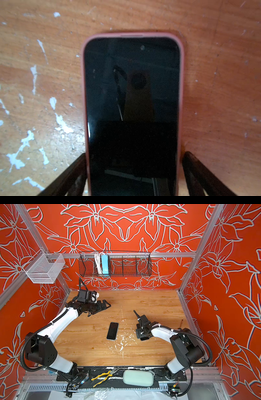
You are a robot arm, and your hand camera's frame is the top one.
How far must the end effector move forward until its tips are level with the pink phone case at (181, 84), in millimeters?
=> About 16 mm.
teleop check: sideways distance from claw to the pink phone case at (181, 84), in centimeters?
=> Right 3.6 cm.
